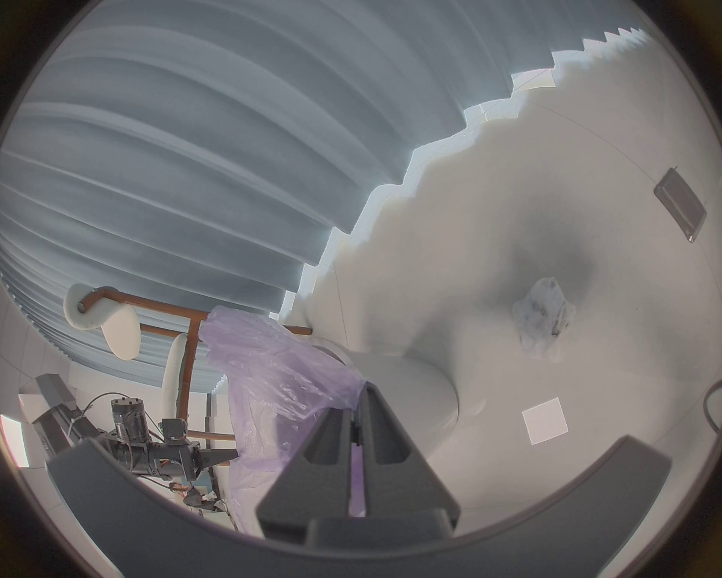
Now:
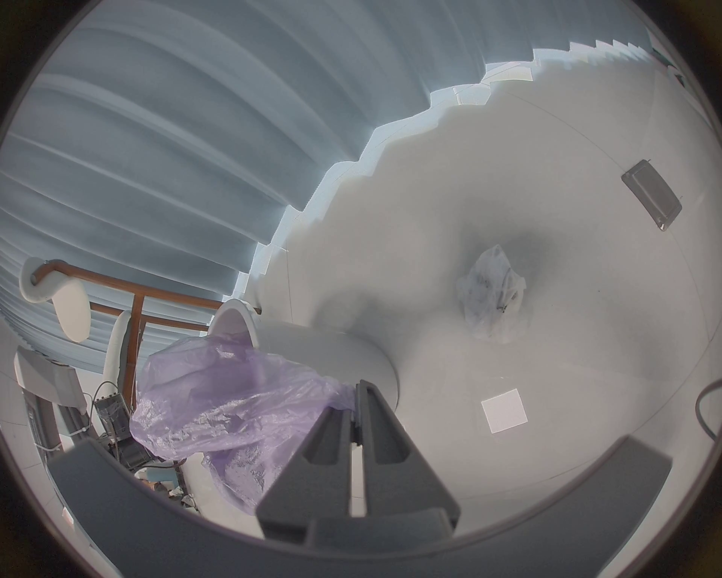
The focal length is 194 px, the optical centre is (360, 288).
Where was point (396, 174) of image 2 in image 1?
[443, 196]
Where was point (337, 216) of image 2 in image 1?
[386, 239]
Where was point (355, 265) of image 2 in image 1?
[409, 289]
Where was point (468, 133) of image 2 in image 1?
[509, 151]
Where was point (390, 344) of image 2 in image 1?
[449, 365]
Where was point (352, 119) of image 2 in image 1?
[393, 142]
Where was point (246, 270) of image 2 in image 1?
[294, 289]
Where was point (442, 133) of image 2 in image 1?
[483, 151]
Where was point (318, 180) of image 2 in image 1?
[362, 202]
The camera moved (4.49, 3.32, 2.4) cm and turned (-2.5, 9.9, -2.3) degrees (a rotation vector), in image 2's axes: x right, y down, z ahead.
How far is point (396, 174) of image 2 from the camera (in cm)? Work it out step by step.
Same point in image 1: (443, 196)
Lens distortion: too large to triangulate
Estimated depth ≈ 38.8 cm
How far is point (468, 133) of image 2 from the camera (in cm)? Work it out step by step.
Same point in image 1: (509, 151)
Lens distortion: too large to triangulate
Estimated depth ≈ 29.5 cm
